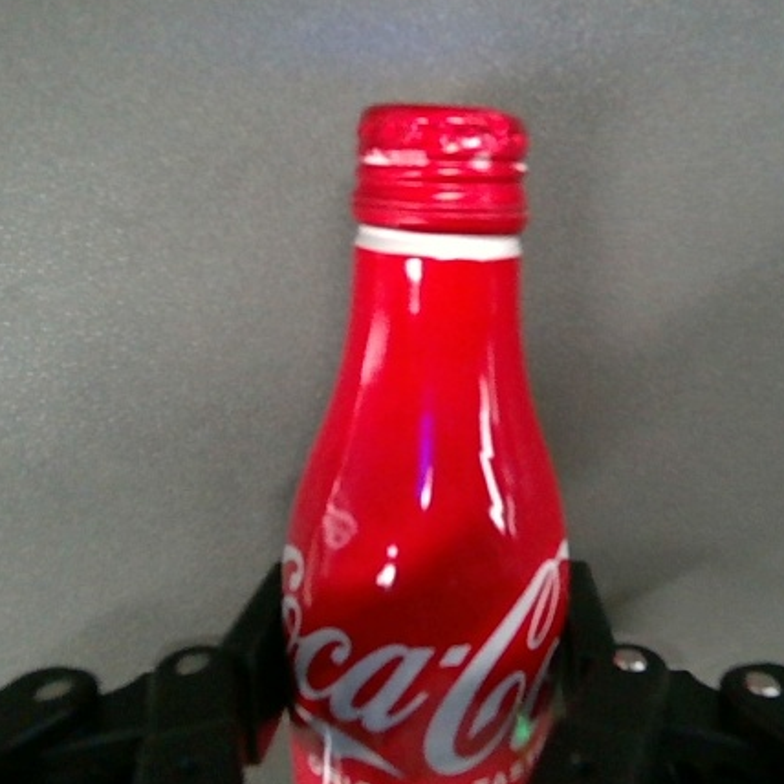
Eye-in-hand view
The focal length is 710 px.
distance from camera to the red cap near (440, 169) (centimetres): 11
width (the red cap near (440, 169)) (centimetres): 3
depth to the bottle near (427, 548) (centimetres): 11
